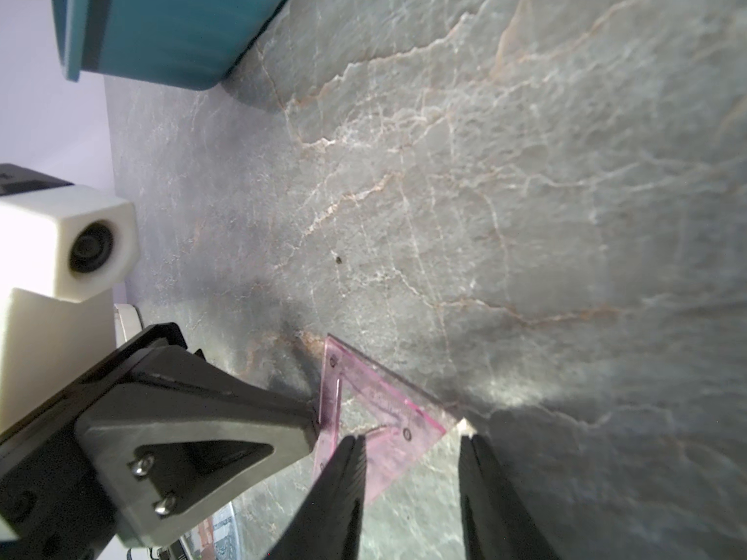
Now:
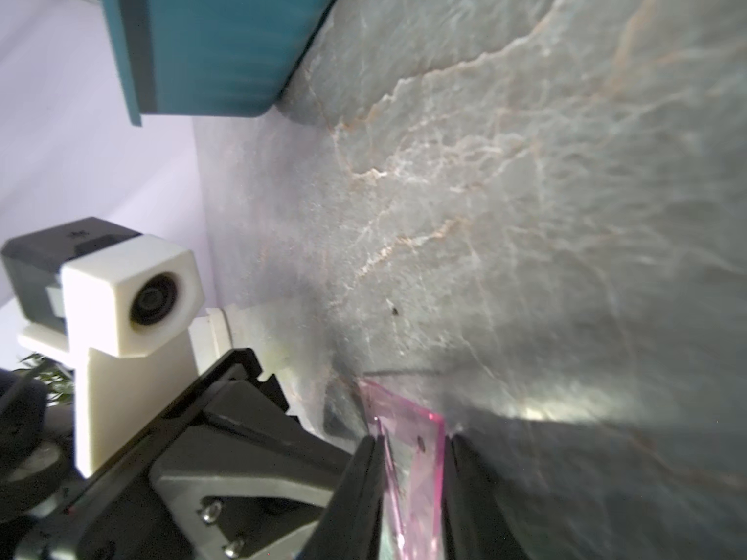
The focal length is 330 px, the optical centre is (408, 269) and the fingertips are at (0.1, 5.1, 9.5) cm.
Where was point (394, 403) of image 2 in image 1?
[335, 343]
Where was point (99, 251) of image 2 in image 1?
[31, 192]
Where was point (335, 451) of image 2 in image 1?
[279, 397]
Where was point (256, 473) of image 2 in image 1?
[198, 417]
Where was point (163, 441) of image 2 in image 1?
[87, 399]
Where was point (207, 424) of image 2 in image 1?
[138, 382]
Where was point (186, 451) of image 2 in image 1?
[118, 403]
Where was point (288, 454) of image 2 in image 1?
[231, 401]
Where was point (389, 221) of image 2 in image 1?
[335, 182]
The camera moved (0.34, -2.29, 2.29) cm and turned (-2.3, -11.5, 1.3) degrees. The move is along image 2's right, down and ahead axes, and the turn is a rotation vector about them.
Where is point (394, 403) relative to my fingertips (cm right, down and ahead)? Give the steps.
Match in image 1: (335, 343)
Lens distortion: small
Corrected for the turn = (335, 343) rotated by (2.3, 11.5, -1.3) degrees = (404, 328)
Parallax in y = 328 - 403 = -75 px
Pixels from centre = 328 - 269 = 59 px
Depth = (focal length · move down - pixels from centre · move ahead) / parallax = (330 · (-2.29) - 59 · 2.29) / (-75) = (-755.7 - 135.11) / (-75) = -890.81 / (-75) = 11.9 cm
Right of the camera ≈ -0.5 cm
Down from the camera ≈ 4.5 cm
From the fingertips = (right, down, depth) - fingertips = (-0.5, 4.5, 11.9) - (0.1, 5.1, 9.5) = (-0.6, -0.6, 2.4) cm
Is that point where the fingertips would close? no
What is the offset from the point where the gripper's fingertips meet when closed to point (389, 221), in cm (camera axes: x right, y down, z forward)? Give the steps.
Match in image 1: (335, 182)
Lens distortion: small
Corrected for the turn = (335, 182) rotated by (2.3, 11.5, -1.3) degrees = (400, 171)
Parallax in y = 171 - 221 = -50 px
Pixels from centre = 171 - 269 = -98 px
Depth = (focal length · move down - pixels from centre · move ahead) / parallax = (330 · (-2.29) - (-98) · 2.29) / (-50) = (-755.7 - (-224.42)) / (-50) = -531.28 / (-50) = 10.6 cm
Right of the camera = (x - centre x) · depth / focal length = (389 - 408) · 10.6 / 330 = -0.6 cm
Down from the camera = (y - centre y) · depth / focal length = (221 - 269) · 10.6 / 330 = -1.5 cm
From the fingertips = (right, down, depth) - fingertips = (-0.6, -1.5, 10.6) - (0.1, 5.1, 9.5) = (-0.7, -6.6, 1.1) cm
Is that point where the fingertips would close? no
